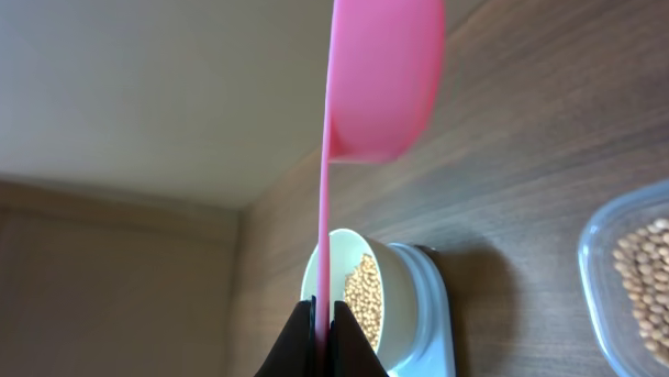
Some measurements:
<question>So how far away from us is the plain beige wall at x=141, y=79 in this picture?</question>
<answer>I'd estimate 22.0 inches.</answer>
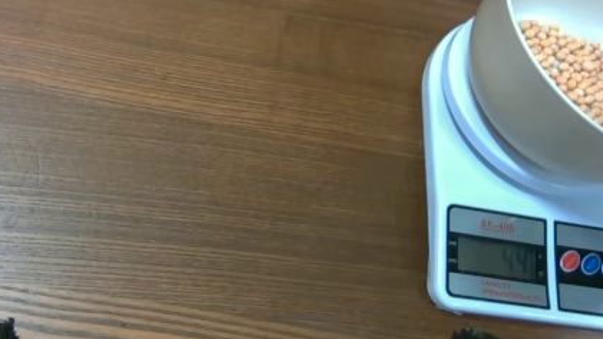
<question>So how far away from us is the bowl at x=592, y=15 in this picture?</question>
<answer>I'd estimate 13.8 inches.</answer>
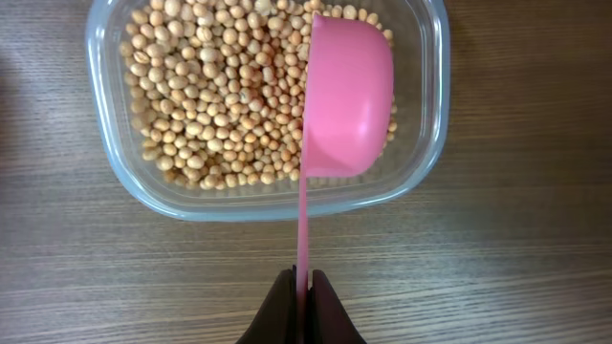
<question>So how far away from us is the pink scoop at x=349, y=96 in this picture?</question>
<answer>I'd estimate 4.4 inches.</answer>
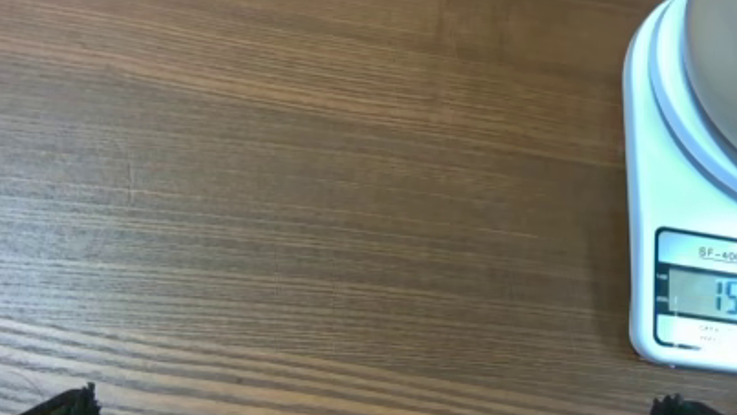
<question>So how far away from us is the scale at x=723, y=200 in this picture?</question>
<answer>I'd estimate 11.1 inches.</answer>
